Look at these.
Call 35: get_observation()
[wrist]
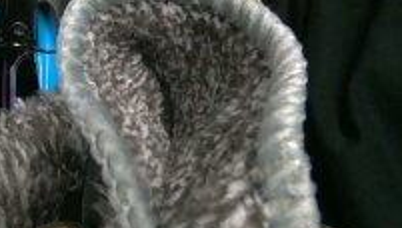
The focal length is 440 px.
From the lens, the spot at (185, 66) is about 9.0 cm away.
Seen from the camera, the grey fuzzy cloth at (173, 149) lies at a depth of 8.5 cm.
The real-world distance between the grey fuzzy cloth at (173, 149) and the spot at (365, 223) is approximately 20.1 cm.
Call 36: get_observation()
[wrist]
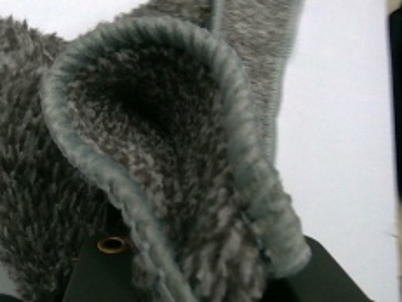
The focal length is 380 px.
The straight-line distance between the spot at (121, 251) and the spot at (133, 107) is 3.9 cm.
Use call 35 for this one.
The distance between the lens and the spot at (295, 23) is 32.6 cm.
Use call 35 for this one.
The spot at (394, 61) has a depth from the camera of 28.5 cm.
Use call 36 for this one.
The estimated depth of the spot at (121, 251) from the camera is 7.5 cm.
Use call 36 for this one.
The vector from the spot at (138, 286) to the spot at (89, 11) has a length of 15.9 cm.
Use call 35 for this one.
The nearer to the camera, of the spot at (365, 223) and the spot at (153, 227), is the spot at (153, 227).
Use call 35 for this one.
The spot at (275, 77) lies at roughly 7.9 cm from the camera.
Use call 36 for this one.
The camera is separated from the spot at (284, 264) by 7.1 cm.
